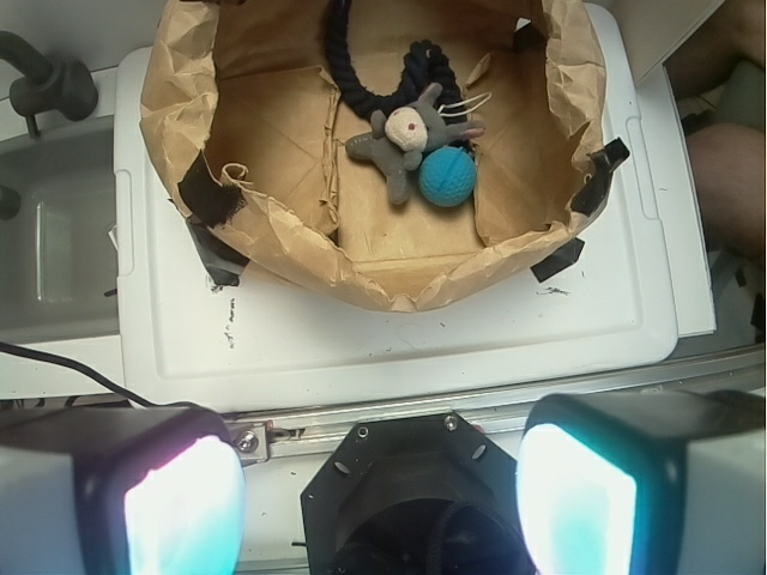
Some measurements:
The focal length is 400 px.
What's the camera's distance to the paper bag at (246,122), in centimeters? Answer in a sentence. In this image, the depth of the paper bag at (246,122) is roughly 29.6 cm.
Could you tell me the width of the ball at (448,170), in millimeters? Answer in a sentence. The width of the ball at (448,170) is 38 mm.
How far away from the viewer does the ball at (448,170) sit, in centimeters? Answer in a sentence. The estimated depth of the ball at (448,170) from the camera is 26.0 cm.
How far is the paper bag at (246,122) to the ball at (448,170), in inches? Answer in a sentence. The Euclidean distance from the paper bag at (246,122) to the ball at (448,170) measures 6.2 in.
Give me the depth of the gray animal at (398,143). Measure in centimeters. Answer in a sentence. The gray animal at (398,143) lies at roughly 25.7 cm from the camera.
